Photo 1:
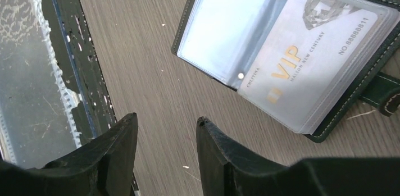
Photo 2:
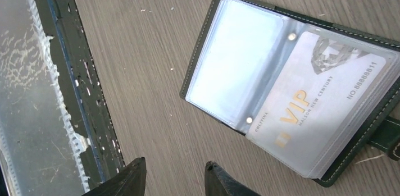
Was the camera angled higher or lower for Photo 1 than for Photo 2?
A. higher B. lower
B
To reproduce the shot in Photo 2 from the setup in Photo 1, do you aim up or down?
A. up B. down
A
